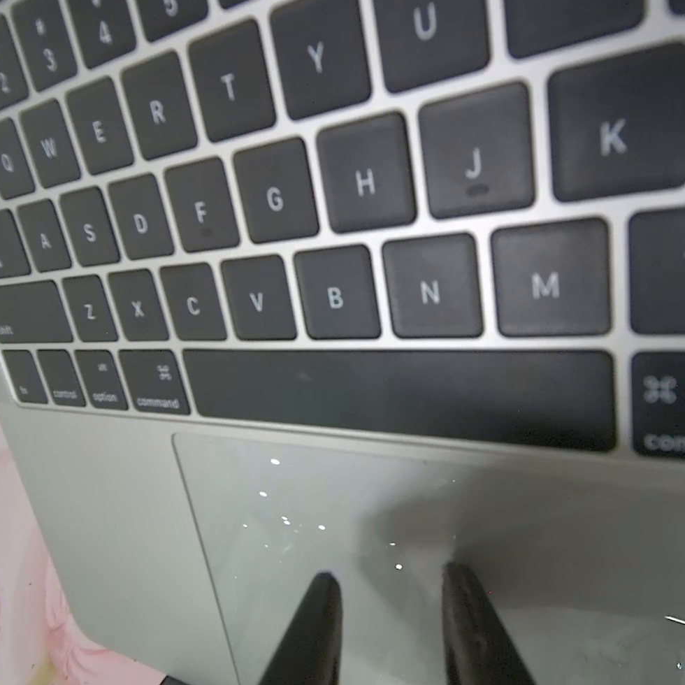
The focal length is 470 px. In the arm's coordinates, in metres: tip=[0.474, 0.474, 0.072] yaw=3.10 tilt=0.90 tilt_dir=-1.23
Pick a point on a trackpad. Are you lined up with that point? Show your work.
Trackpad: at (668, 559)
Spot straight below the gripper: (408, 591)
Gap right in the picture ~ 0.051 m
Gap up in the picture ~ 0.009 m
Picture right, in the arm's axes = (cos(yaw), sin(yaw)) = (cos(3.10), sin(3.10)) = (-0.999, 0.042)
Picture up, in the arm's axes = (-sin(yaw), cos(yaw)) = (-0.042, -0.999)
Move = gap right * picture right + gap up * picture up = 0.051 * (-0.999, 0.042) + 0.009 * (-0.042, -0.999) = (-0.051, -0.007) m
New position = tip + move = (0.474, 0.474) + (-0.051, -0.007) = (0.423, 0.467) m
Distance to move = sqrt((-0.051)**2 + (-0.007)**2) = 0.051 m
Lined up (within 0.02 m)? 0.051 >= 0.02, so no
